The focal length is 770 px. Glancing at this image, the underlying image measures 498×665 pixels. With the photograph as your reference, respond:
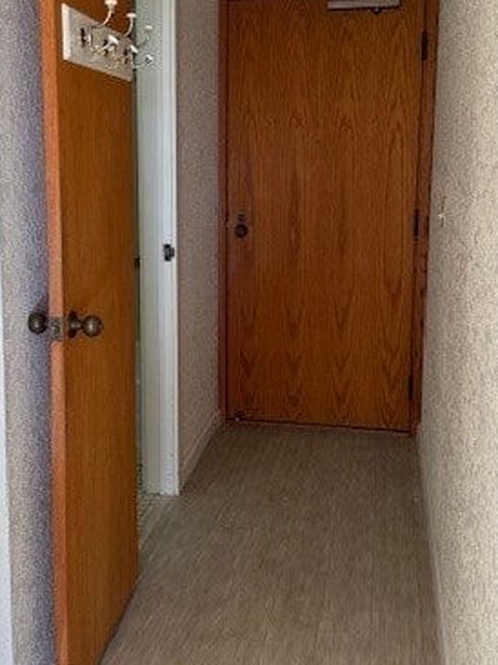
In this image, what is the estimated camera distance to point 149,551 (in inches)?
109

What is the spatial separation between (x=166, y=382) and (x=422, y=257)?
4.62ft

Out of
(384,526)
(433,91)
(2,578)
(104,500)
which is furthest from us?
(433,91)

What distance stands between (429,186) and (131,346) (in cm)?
190

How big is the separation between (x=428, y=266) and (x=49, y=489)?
7.19 feet

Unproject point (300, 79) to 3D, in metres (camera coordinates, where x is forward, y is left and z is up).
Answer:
(3.64, -0.25, 1.22)

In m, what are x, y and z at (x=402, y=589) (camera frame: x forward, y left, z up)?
(2.57, -0.48, -0.81)

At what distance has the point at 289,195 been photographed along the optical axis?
377 centimetres

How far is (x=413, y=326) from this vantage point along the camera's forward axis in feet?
12.4

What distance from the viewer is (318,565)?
270cm

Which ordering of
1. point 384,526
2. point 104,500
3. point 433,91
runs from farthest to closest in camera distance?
point 433,91, point 384,526, point 104,500

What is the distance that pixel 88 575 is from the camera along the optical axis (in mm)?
2013

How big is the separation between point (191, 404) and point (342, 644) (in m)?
1.39

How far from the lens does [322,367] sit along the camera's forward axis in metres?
3.93

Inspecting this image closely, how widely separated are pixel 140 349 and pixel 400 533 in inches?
47.8

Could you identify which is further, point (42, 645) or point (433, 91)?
point (433, 91)

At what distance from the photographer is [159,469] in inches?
126

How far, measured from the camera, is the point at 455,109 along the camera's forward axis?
2.38 m

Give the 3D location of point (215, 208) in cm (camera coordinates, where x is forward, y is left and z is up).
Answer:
(375, 17, 61)

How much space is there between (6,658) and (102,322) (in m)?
0.82

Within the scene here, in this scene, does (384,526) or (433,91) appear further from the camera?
(433,91)

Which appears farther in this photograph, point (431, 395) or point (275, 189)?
point (275, 189)

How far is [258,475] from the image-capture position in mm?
3411
